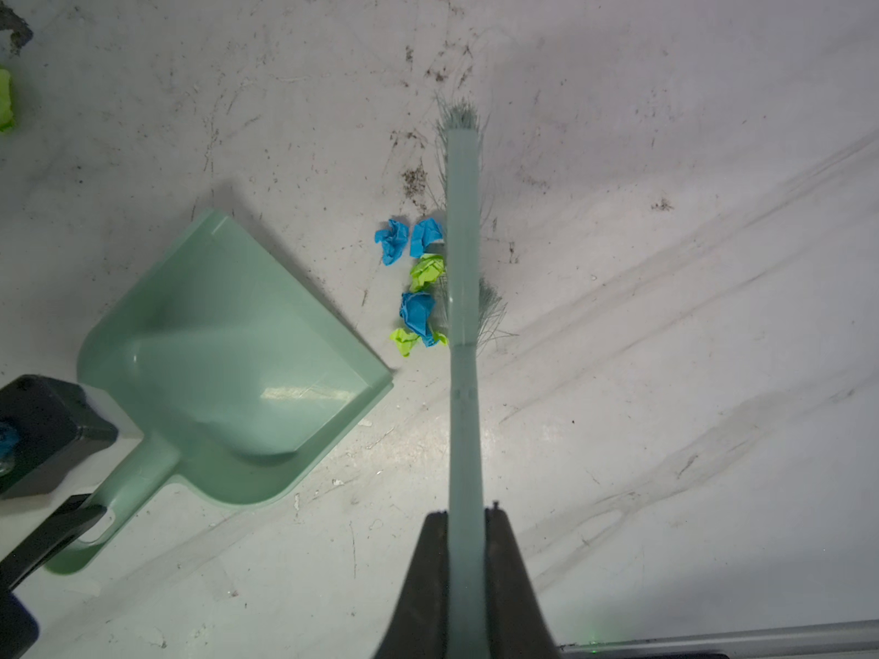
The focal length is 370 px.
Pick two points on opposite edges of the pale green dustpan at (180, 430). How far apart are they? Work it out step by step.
True span ≈ 13.9 cm
Opposite edges: (86, 339), (255, 503)
Apparent span = √((255 − 86)² + (503 − 339)²) = 235 px
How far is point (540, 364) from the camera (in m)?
0.25
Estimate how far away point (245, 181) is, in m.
0.23
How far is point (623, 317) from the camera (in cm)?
24.4
